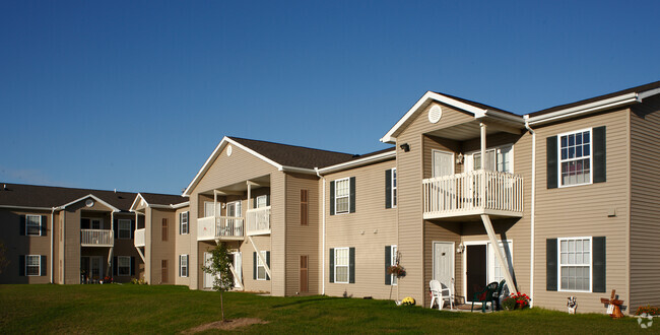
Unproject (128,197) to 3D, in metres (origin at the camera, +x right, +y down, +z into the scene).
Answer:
(-15.15, 2.25, 45.44)

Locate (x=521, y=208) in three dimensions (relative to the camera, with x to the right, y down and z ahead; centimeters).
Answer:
(547, 118, 1728)

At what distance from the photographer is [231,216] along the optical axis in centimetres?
3086

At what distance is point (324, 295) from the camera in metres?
24.2

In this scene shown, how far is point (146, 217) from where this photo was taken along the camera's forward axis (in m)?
37.9

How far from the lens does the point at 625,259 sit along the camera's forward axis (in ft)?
48.0

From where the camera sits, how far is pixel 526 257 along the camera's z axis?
17.0 metres

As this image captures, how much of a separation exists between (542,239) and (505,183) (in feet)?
6.00

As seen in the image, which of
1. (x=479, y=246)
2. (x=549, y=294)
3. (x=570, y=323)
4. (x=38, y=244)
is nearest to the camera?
(x=570, y=323)

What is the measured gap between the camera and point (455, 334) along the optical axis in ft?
43.4

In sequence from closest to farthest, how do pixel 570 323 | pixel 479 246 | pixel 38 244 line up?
pixel 570 323
pixel 479 246
pixel 38 244

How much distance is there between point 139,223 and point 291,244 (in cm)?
2104

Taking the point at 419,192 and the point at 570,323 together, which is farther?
the point at 419,192

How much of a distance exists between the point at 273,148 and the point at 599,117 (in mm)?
15487

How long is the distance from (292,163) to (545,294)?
1207cm

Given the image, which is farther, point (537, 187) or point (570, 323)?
point (537, 187)

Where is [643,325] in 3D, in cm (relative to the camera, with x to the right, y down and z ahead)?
(657, 331, 1269)

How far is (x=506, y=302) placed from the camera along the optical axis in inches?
651

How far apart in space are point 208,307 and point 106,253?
23414 millimetres

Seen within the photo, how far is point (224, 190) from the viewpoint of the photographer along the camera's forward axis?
30.5m

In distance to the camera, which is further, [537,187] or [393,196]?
[393,196]

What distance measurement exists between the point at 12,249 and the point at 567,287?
34.3 m

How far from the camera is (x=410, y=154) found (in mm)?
19281
